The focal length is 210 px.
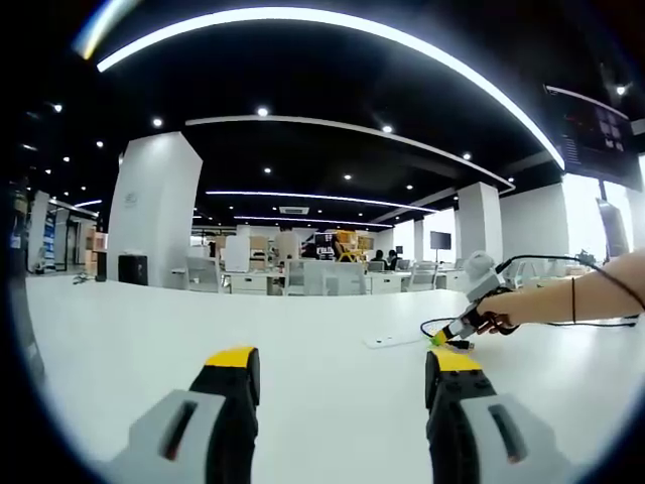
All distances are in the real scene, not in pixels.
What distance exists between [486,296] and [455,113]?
3.007 meters

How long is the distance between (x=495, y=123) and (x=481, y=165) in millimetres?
1425

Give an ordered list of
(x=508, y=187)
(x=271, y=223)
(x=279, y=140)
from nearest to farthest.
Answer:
(x=279, y=140)
(x=508, y=187)
(x=271, y=223)

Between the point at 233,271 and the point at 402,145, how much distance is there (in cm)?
317.7

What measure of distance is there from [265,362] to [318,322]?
268mm

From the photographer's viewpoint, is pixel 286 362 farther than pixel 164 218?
No

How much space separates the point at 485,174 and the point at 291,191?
15.177 ft

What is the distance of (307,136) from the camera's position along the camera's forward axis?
10.037ft

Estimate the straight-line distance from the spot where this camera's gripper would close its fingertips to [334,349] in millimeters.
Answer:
289

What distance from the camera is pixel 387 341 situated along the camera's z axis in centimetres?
41.1

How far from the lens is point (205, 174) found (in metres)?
3.978

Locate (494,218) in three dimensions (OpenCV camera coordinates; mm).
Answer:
(3196, -612, 3460)

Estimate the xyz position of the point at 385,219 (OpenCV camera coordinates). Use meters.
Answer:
(1.298, -0.789, 5.681)

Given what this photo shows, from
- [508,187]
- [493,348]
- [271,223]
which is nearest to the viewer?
[493,348]

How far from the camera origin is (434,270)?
8.750ft

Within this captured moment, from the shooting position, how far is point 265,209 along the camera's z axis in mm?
5389

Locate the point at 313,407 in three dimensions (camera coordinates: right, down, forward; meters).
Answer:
(-0.028, 0.184, 0.194)

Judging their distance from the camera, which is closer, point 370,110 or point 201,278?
point 201,278

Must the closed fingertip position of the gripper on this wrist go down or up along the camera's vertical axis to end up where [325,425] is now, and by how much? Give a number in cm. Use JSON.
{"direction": "down", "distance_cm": 13.3}

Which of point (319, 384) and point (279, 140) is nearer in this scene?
point (319, 384)

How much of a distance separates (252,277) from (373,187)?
12.546 ft

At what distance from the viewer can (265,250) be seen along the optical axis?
2.951m

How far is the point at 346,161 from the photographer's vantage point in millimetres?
3859

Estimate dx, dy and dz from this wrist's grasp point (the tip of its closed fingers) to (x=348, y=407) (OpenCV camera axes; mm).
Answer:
(14, 135, 73)

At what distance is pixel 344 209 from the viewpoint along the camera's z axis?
5532mm

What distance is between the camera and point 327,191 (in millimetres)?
5317

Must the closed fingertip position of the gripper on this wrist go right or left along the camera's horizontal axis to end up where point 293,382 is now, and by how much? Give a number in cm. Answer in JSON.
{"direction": "left", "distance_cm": 5.9}
